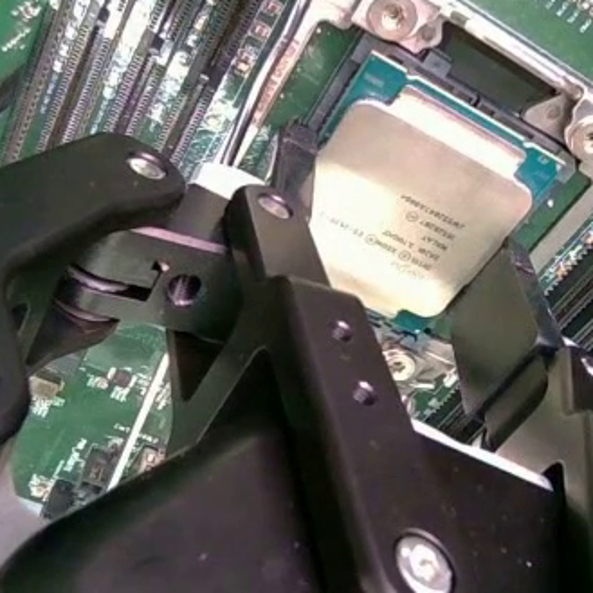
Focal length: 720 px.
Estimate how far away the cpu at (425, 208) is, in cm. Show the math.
Actual size ~ 4.3 cm
Edges: (322, 147), (496, 250)
Size in pixels = sqrt((496 - 322)**2 + (250 - 147)**2) = 202 px
Distance from the camera = focal length * actual size / size in pixels = 720 * 4.3 / 202 = 15.3 cm
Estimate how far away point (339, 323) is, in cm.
8.8
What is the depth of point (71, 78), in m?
0.135
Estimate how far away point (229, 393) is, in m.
0.096
